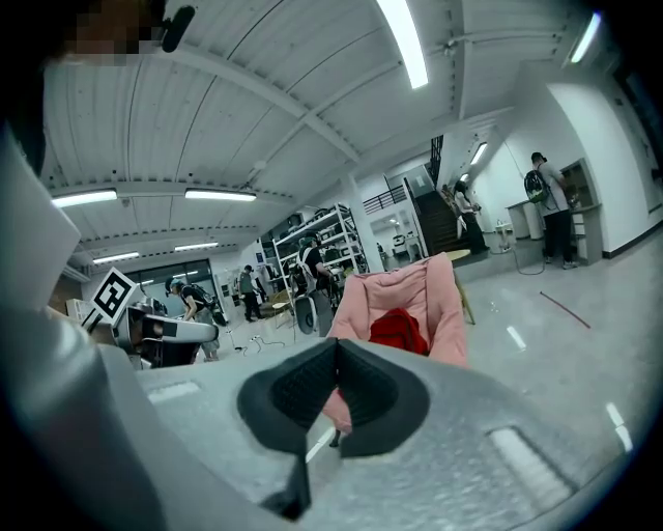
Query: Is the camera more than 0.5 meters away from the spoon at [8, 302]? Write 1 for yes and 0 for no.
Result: The camera can't see the spoon from here.
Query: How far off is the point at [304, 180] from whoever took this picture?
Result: around 3.20 meters
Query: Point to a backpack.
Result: [401, 330]
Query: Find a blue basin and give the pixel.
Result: No blue basin in view, so I can't say.
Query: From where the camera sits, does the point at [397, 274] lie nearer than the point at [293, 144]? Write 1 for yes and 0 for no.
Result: 1
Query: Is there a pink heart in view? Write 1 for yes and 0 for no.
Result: 0
